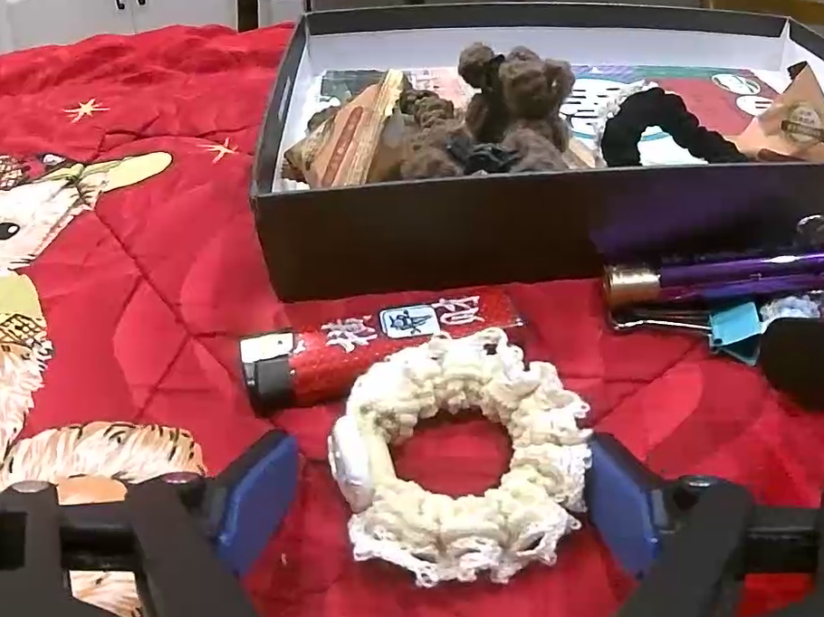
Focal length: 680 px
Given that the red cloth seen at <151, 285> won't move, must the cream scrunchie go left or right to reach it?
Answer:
left
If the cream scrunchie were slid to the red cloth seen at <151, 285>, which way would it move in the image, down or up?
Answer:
up
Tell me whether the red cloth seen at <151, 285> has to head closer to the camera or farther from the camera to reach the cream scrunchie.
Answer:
closer
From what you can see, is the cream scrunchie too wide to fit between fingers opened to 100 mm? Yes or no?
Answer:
No.
